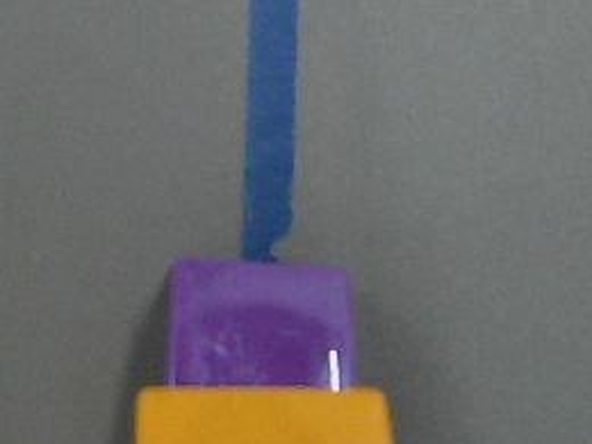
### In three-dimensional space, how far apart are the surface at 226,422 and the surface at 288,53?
Roughly 85 millimetres.

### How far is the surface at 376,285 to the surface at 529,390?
Roughly 35 millimetres.

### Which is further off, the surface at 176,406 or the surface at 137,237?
The surface at 137,237.

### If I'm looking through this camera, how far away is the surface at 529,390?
Roughly 213 millimetres.

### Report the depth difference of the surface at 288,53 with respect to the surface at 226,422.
Roughly 57 millimetres.

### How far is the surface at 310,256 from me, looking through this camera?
Roughly 210 millimetres.

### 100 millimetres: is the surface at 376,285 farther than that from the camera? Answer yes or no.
Yes.

